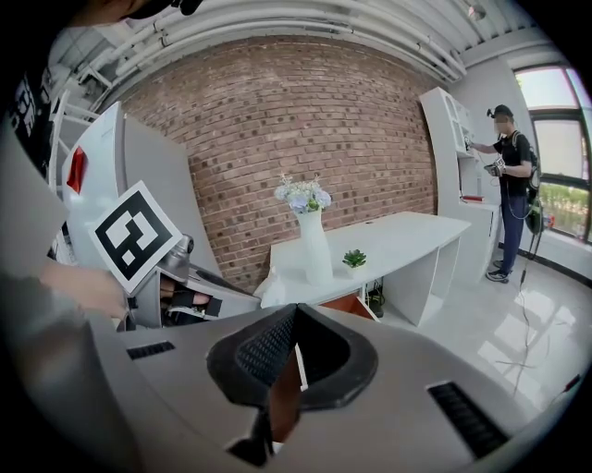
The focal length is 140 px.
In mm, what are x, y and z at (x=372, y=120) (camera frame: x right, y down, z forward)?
(617, -959, 875)

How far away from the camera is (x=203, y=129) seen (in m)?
0.709

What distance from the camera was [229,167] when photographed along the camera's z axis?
2.654ft

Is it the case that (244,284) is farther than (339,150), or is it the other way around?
(244,284)

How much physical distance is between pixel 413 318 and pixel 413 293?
9.08 inches

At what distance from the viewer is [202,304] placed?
0.372ft

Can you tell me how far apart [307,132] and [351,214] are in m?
0.679

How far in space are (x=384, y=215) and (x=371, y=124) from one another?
0.783 meters

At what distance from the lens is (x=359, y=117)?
2.807 feet

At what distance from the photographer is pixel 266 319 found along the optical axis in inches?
3.16

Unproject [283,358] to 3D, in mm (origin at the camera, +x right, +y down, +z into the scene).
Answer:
(-11, 92, 84)

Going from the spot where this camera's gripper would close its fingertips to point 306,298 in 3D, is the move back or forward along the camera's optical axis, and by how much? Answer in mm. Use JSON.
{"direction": "forward", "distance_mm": 289}

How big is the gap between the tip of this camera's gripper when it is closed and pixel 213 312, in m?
0.081

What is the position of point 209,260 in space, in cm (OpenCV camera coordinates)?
(-55.9, 15.1, 79.5)

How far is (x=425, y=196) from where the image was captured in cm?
113.2

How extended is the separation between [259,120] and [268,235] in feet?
2.614

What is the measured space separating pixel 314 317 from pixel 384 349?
4.6cm

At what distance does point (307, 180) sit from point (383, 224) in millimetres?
617

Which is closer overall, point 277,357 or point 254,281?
point 277,357

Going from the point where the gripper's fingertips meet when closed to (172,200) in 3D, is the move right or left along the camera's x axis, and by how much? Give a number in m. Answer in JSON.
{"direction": "left", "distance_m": 0.597}

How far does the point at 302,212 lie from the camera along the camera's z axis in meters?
0.385

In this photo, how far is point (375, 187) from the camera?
1.014m

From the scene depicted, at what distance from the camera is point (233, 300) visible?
5.23 inches

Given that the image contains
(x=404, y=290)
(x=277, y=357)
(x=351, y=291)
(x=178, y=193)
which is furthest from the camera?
(x=404, y=290)

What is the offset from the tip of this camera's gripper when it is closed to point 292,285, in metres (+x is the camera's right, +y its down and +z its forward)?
(-0.010, 0.119, 0.371)

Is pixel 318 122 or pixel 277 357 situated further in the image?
pixel 318 122

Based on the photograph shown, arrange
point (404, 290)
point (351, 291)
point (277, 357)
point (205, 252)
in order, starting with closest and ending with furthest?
point (277, 357)
point (351, 291)
point (205, 252)
point (404, 290)
